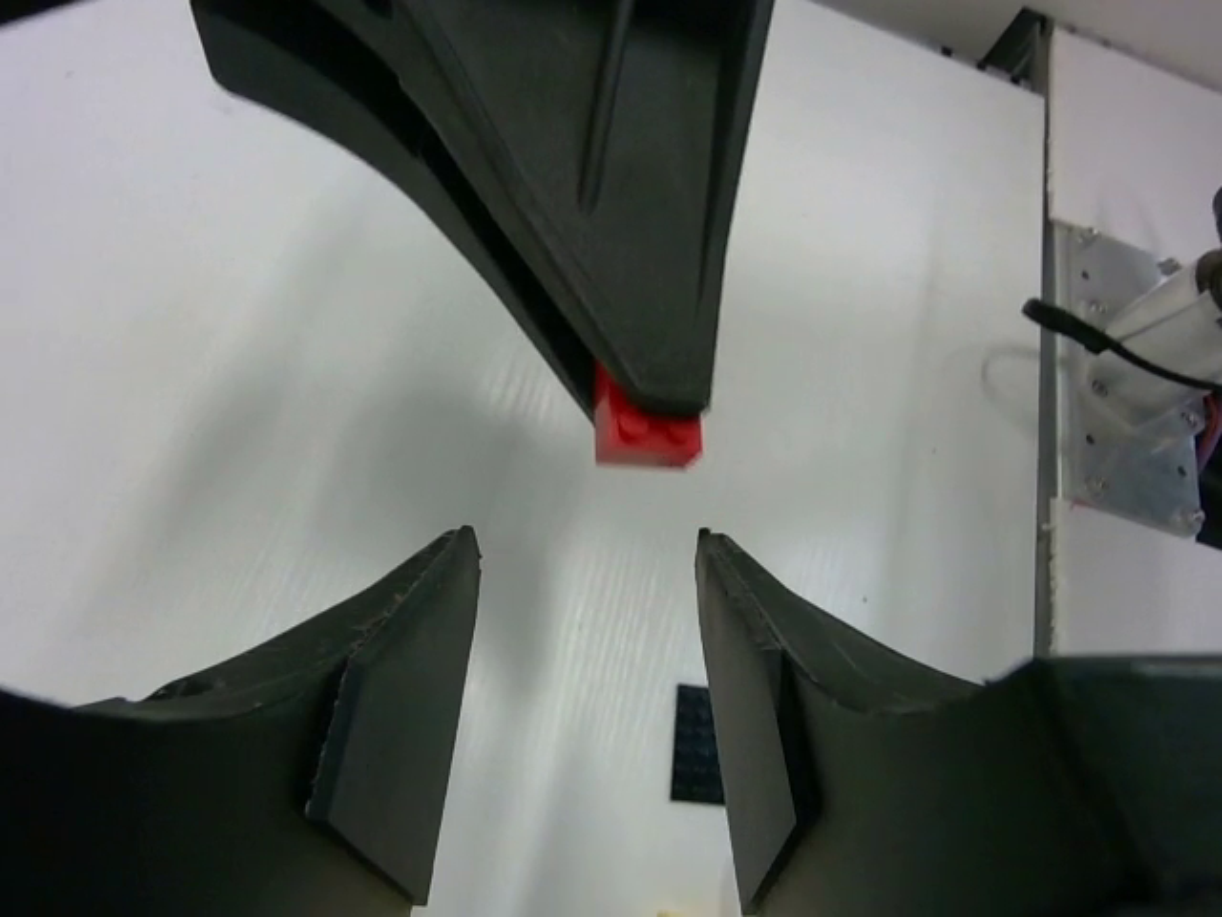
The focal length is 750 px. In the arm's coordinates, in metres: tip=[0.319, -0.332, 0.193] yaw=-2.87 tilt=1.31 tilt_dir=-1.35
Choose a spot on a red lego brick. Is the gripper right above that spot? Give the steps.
Red lego brick: at (631, 438)
Where the gripper would land: (584, 552)
Offset right in the image ≈ 0.001 m
Offset up in the image ≈ 0.005 m
Image right, in the arm's axes = (cos(yaw), sin(yaw)) = (cos(-2.87), sin(-2.87)) = (-0.963, -0.268)
Image up, in the arm's axes = (-sin(yaw), cos(yaw)) = (0.268, -0.963)
Move = offset right × image right + offset up × image up = 0.001 × (-0.963, -0.268) + 0.005 × (0.268, -0.963) = (0.000, -0.005) m
Goal = tip + move = (0.319, -0.332) + (0.000, -0.005) = (0.319, -0.337) m
Distance to move = √(0.000² + (-0.005)²) = 0.005 m
Lined up (within 0.02 m)? 0.005 < 0.02, so yes
